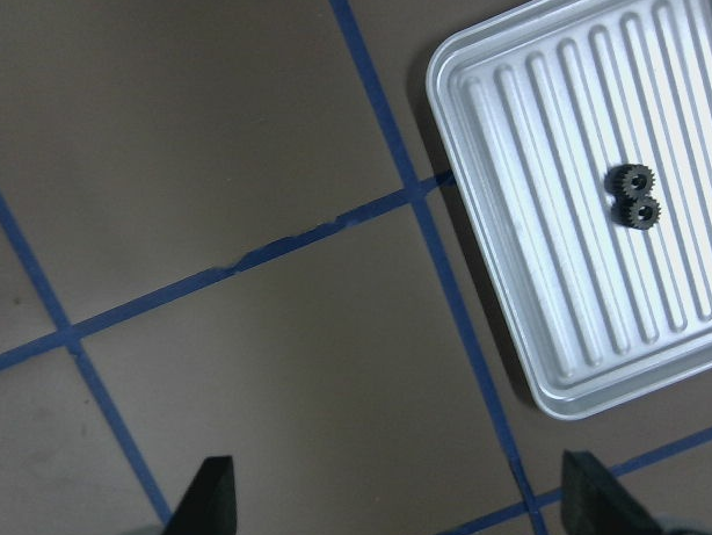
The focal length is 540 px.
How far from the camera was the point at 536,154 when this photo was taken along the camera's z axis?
1.107ft

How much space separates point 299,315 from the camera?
1.158ft

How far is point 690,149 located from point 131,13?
0.350 metres

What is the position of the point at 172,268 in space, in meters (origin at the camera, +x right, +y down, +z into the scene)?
(-0.117, 0.001, 0.343)

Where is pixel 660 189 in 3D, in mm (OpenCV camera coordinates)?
(194, -50, 345)

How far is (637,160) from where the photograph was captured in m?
0.341

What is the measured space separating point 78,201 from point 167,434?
0.164 metres

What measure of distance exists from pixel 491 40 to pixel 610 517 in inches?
11.08

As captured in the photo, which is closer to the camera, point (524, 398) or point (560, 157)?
point (560, 157)

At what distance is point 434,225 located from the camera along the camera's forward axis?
1.130ft

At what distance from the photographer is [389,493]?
1.251ft

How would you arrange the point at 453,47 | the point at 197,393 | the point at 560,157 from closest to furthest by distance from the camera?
the point at 453,47 < the point at 560,157 < the point at 197,393

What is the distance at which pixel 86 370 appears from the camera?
355mm

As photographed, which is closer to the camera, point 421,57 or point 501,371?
point 421,57

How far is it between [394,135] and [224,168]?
0.107 metres

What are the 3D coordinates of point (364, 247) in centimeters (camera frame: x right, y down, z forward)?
(0.6, -1.3, 34.6)

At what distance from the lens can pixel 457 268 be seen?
1.150ft

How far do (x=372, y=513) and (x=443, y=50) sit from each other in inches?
12.28

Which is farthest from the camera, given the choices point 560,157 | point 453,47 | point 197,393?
point 197,393

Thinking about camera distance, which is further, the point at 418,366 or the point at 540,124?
the point at 418,366

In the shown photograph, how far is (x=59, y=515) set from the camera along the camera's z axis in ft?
1.230

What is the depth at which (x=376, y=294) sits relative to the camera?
35.2 cm

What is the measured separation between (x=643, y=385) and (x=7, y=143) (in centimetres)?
43.5
